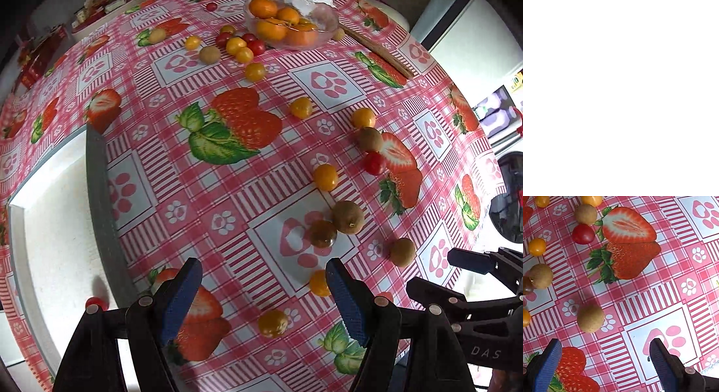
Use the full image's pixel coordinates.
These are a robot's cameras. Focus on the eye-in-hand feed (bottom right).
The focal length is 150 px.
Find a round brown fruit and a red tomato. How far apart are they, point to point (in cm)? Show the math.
Round brown fruit: at (590, 317), depth ≈ 13.6 cm
Red tomato: at (583, 234), depth ≈ 14.0 cm
Difference across the image ≈ 8.4 cm
Depth difference = 14.0 - 13.6 = 0.4 cm
Total distance = √(difference across the image² + depth difference²) = √(8.4² + 0.4²) = 8.4 cm
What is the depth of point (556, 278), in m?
0.160
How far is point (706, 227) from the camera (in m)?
0.137
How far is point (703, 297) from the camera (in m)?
0.141
